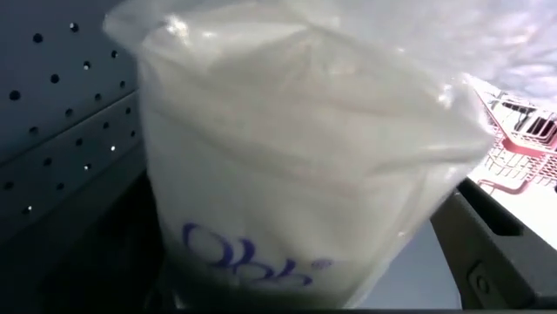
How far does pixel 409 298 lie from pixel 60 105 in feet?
0.90

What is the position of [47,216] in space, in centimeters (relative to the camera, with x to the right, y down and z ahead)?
(-16.6, 3.7, 20.7)

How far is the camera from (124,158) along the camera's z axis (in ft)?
0.86

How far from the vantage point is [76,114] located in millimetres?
209

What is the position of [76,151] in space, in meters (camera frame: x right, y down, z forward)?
(-0.153, -0.011, 0.218)

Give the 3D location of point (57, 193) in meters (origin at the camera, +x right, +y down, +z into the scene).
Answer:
(-0.163, 0.021, 0.213)

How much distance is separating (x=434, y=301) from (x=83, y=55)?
0.30 meters

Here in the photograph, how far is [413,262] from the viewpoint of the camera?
8.59 inches

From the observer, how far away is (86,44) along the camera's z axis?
0.20 meters

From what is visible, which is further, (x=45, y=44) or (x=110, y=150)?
(x=110, y=150)

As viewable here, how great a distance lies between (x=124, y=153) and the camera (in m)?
0.26

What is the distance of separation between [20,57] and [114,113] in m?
0.08

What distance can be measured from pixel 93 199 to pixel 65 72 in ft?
0.31

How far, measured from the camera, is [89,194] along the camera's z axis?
8.97 inches

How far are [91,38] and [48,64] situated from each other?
36mm

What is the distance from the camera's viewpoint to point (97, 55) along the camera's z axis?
8.31 inches

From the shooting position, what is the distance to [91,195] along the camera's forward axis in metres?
0.23

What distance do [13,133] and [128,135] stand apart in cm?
9.3

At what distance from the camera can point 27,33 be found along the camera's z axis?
0.544ft
